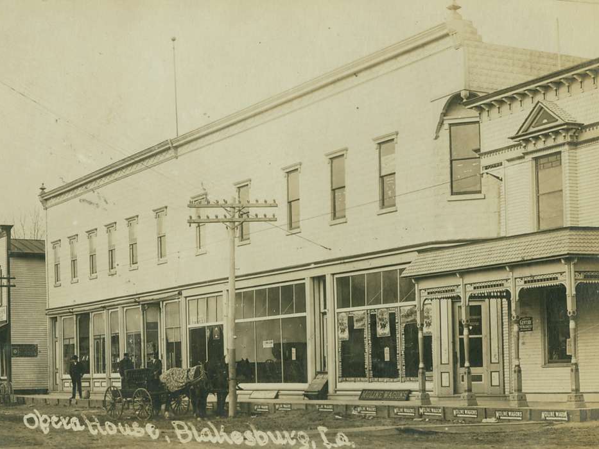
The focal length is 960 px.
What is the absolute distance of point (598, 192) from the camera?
2006 cm

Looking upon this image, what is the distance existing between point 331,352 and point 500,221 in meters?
6.84

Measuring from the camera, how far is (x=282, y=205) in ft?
98.0

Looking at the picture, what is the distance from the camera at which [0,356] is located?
50336mm

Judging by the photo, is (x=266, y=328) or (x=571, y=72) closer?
(x=571, y=72)

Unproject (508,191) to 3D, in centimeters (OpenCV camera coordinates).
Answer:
(486, -77, 2238)

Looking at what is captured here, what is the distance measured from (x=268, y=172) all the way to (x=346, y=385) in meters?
7.55

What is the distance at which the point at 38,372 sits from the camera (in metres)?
48.0

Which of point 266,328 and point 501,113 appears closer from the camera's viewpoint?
point 501,113

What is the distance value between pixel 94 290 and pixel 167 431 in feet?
76.0

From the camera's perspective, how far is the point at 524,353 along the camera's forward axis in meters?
21.7

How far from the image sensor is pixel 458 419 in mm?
19297

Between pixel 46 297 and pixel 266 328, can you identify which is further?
pixel 46 297

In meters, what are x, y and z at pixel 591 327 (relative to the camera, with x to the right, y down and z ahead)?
(6.01, 2.12, 19.88)

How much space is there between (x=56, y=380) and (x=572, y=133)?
3274 cm

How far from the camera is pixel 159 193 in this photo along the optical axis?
37041 millimetres

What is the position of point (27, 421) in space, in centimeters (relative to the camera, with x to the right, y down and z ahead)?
(-749, 545, 2629)

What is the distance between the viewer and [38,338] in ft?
159

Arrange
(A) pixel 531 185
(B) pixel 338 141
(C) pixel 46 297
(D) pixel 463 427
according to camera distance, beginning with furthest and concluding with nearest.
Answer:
(C) pixel 46 297, (B) pixel 338 141, (A) pixel 531 185, (D) pixel 463 427

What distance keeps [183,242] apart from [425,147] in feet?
45.1

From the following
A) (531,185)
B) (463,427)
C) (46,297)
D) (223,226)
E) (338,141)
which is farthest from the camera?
(46,297)

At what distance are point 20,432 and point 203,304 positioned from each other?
43.0 ft

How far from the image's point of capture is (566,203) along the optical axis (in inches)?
814
